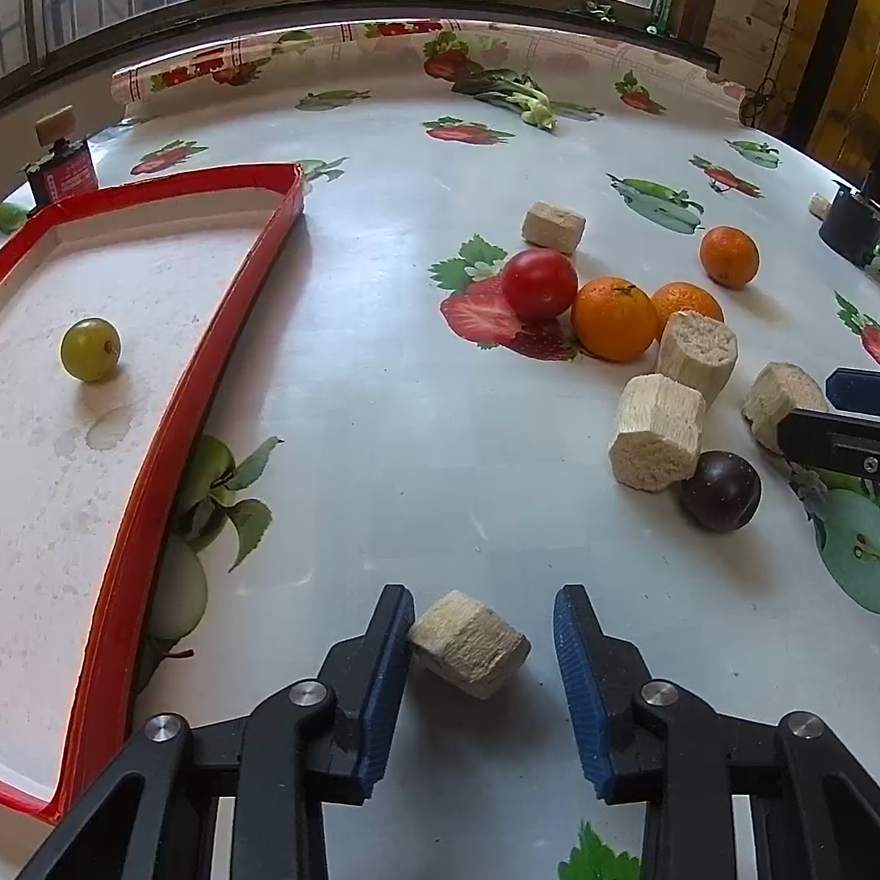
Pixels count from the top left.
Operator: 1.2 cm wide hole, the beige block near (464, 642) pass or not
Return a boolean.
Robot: false
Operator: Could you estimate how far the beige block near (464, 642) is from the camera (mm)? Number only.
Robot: 106
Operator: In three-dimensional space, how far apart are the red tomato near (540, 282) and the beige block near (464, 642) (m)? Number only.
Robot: 0.141
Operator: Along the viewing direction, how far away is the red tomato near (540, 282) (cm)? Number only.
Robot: 18.6
